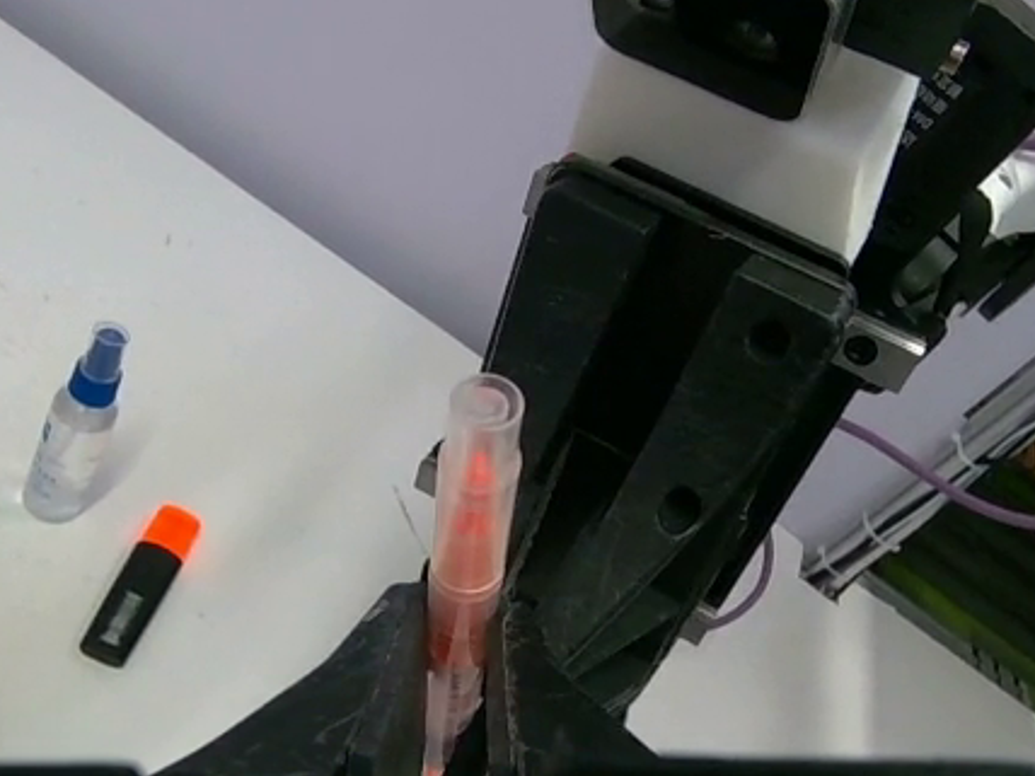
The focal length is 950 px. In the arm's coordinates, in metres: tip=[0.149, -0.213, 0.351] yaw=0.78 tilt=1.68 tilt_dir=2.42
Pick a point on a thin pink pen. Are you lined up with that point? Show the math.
Thin pink pen: pixel (472, 516)
Where the gripper would land if it went straight down: below the image
Error right in the image ≈ -0.012 m
Error up in the image ≈ -0.008 m (as if seen from straight overhead; perspective puts the point's pixel above the landing spot)
Image right, in the arm's axes = (cos(yaw), sin(yaw)) = (cos(0.78), sin(0.78)) = (0.711, 0.703)
Image up, in the arm's axes = (-sin(yaw), cos(yaw)) = (-0.703, 0.711)
Move = error right * image right + error up * image up = -0.012 * (0.711, 0.703) + (-0.008) * (-0.703, 0.711) = (-0.003, -0.014) m
Goal = tip + move = (0.149, -0.213) + (-0.003, -0.014) = (0.146, -0.227) m
Length of the move = sqrt((-0.003)^2 + (-0.014)^2) = 0.014 m
Lined up (within 0.02 m)? 0.014 < 0.02, so yes
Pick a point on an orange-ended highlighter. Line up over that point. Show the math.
Orange-ended highlighter: pixel (136, 583)
Where the gripper would land if it went straight down: below the image
Error right in the image ≈ -0.032 m
Error up in the image ≈ 0.242 m
Image right, in the arm's axes = (cos(yaw), sin(yaw)) = (cos(0.78), sin(0.78)) = (0.711, 0.703)
Image up, in the arm's axes = (-sin(yaw), cos(yaw)) = (-0.703, 0.711)
Move = error right * image right + error up * image up = -0.032 * (0.711, 0.703) + 0.242 * (-0.703, 0.711) = (-0.193, 0.150) m
Goal = tip + move = (0.149, -0.213) + (-0.193, 0.150) = (-0.044, -0.063) m
Length of the move = sqrt((-0.193)^2 + 0.150^2) = 0.244 m
Already lined up (within 0.02 m)? 0.244 >= 0.02, so no
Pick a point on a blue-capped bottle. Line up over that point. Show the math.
Blue-capped bottle: pixel (76, 424)
Where the gripper would land if it went straight down: below the image
Error right in the image ≈ -0.089 m
Error up in the image ≈ 0.271 m
Image right, in the arm's axes = (cos(yaw), sin(yaw)) = (cos(0.78), sin(0.78)) = (0.711, 0.703)
Image up, in the arm's axes = (-sin(yaw), cos(yaw)) = (-0.703, 0.711)
Move = error right * image right + error up * image up = -0.089 * (0.711, 0.703) + 0.271 * (-0.703, 0.711) = (-0.254, 0.130) m
Goal = tip + move = (0.149, -0.213) + (-0.254, 0.130) = (-0.105, -0.083) m
Length of the move = sqrt((-0.254)^2 + 0.130^2) = 0.285 m
Already lined up (within 0.02 m)? 0.285 >= 0.02, so no
